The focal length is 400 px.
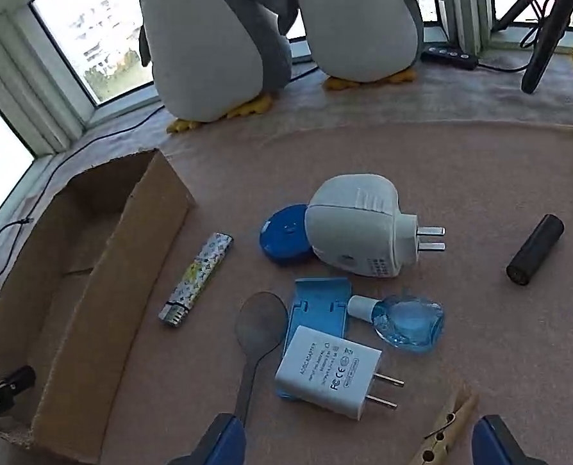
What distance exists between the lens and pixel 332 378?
180 mm

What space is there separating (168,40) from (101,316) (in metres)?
0.32

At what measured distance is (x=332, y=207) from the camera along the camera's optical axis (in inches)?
8.81

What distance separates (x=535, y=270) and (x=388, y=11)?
29.2cm

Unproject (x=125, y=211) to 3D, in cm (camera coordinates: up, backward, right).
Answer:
(2.0, -28.5, -12.2)

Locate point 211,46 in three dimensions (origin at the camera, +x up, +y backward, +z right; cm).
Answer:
(21.2, -40.9, -9.1)

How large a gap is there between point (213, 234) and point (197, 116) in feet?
0.74

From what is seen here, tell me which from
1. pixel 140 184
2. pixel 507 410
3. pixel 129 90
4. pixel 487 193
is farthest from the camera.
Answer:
pixel 129 90

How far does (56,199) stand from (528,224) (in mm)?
450

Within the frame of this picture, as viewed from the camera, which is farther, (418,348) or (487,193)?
(487,193)

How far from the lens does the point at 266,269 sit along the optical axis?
0.28m

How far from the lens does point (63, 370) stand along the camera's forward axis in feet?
0.71

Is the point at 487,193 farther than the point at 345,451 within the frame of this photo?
Yes

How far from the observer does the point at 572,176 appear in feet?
0.79

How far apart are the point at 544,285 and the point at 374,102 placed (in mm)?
258

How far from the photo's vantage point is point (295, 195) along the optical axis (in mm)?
322

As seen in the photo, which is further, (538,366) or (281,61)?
(281,61)

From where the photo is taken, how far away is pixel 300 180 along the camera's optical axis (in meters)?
0.33

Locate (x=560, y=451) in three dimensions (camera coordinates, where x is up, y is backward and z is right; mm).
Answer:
(-101, -134, 130)

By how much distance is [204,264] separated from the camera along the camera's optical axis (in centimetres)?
29.6

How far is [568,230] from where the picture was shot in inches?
8.37

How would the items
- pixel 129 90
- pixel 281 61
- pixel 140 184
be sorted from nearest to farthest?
pixel 140 184 < pixel 281 61 < pixel 129 90

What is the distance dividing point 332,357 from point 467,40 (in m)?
0.40
